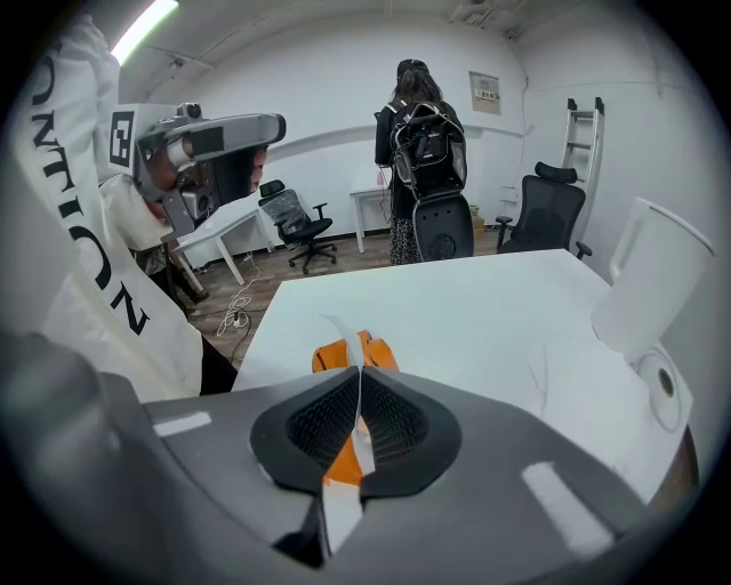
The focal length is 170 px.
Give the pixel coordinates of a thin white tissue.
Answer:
(354, 350)

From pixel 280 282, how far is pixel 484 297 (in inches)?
81.98

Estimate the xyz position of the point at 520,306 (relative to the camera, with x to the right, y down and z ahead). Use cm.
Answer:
(28.4, 3.8, 25.3)

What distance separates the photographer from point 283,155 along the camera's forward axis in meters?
1.75

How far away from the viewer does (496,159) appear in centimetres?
161.2

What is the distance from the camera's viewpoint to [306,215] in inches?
83.93

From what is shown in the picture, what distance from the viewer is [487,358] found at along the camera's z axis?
0.20m

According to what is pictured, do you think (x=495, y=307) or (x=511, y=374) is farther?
(x=495, y=307)

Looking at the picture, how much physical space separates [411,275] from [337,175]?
2123mm

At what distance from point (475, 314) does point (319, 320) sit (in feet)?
0.94

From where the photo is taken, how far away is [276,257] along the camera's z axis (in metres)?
2.41

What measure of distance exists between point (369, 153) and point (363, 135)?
0.747 feet

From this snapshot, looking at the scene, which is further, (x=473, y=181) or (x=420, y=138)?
(x=473, y=181)

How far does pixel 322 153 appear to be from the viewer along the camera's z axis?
1761mm

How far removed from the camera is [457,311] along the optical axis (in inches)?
10.95

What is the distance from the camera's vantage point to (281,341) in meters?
0.30

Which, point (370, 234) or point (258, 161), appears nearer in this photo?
point (258, 161)

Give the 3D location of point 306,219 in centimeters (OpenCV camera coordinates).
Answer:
(-77.1, -86.5, 210.9)
